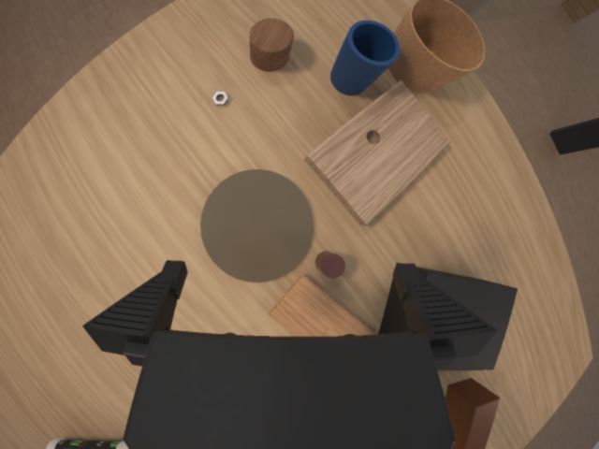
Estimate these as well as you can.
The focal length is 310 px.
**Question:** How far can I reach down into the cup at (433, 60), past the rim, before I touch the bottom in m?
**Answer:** 0.074

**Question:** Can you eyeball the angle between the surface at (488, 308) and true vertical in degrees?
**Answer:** 90

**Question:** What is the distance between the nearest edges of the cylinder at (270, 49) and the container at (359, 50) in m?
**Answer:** 0.043

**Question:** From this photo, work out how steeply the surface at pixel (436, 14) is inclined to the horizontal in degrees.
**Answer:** 87

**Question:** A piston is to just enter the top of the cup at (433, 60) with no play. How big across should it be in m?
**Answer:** 0.085

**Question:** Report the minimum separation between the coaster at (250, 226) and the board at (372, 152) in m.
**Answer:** 0.022

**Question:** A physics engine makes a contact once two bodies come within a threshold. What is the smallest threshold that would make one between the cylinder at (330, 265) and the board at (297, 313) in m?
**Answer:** 0.012

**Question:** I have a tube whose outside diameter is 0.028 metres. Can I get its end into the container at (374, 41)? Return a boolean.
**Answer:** True

